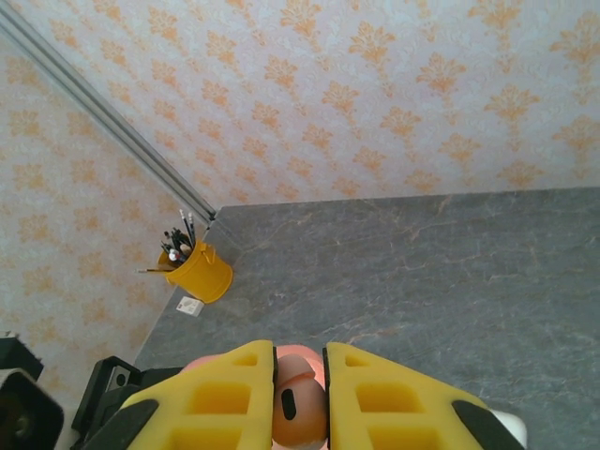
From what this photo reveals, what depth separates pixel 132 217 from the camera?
2.669ft

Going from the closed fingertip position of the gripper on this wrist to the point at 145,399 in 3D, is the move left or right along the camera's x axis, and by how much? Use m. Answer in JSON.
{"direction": "left", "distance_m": 0.028}

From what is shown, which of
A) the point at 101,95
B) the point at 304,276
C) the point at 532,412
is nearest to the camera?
the point at 532,412

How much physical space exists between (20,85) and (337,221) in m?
0.62

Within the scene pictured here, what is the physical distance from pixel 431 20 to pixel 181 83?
0.42 m

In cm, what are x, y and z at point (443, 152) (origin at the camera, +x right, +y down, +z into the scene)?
(21.0, -10.4, 54.8)

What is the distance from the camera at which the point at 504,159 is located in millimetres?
519

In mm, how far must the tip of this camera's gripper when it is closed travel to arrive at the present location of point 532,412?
412

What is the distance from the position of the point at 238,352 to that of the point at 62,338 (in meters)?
0.79

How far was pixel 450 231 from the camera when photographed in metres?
0.57

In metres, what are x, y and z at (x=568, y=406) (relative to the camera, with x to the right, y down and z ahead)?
(0.272, 0.189, 0.373)

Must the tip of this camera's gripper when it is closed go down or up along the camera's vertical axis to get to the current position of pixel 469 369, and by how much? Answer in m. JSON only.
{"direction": "down", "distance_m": 0.142}

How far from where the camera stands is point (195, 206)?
924 millimetres

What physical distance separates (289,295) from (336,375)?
1.906 ft

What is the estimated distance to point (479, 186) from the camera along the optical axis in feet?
1.89

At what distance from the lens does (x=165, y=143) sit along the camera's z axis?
79.6cm

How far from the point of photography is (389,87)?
0.49 m

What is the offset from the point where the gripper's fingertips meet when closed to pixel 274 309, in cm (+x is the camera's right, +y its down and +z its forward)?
(-5.2, 11.8, 54.6)

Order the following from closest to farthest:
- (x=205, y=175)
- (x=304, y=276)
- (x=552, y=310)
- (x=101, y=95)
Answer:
(x=552, y=310) → (x=304, y=276) → (x=101, y=95) → (x=205, y=175)

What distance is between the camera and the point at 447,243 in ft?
1.83

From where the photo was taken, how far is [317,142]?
24.67 inches

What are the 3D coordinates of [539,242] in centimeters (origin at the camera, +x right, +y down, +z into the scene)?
(31.8, 2.8, 49.0)

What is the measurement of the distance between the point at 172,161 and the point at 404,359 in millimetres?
654

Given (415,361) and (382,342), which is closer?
(415,361)

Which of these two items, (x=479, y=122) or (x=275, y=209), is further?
(x=275, y=209)

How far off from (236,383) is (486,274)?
50.3cm
